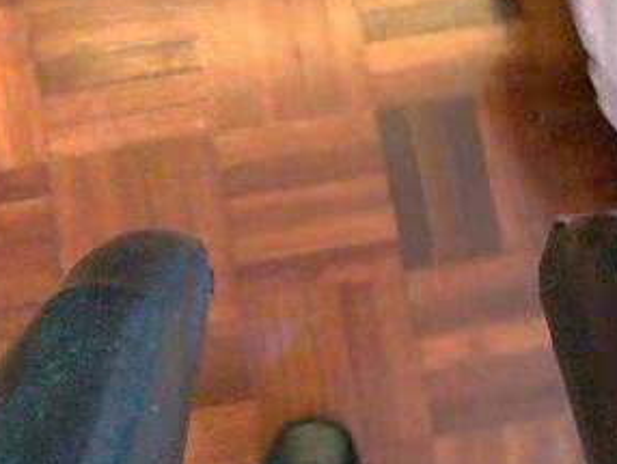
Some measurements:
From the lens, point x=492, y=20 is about 65.5 cm away.
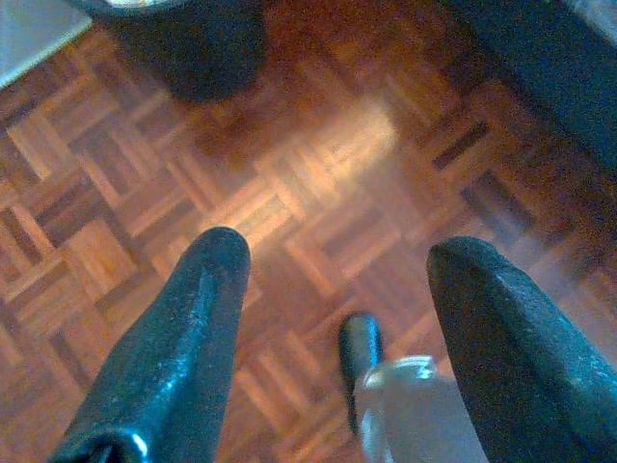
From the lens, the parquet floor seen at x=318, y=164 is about 69.8 cm away.
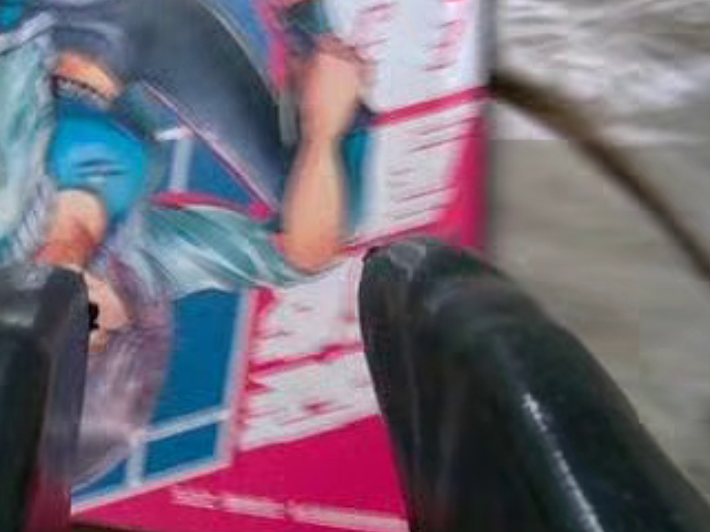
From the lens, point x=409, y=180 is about 20.7 cm away.
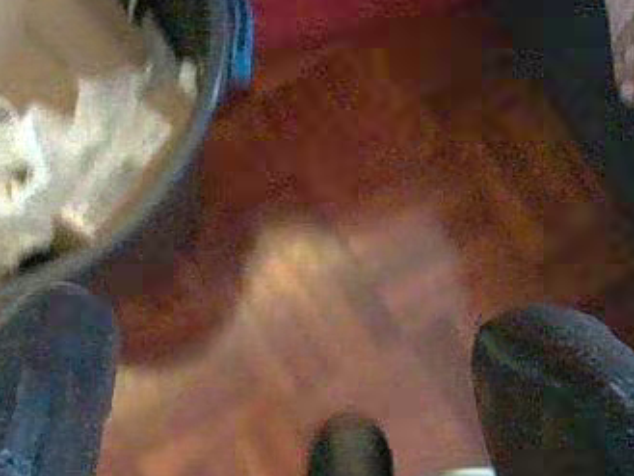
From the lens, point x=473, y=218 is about 68.7 cm away.
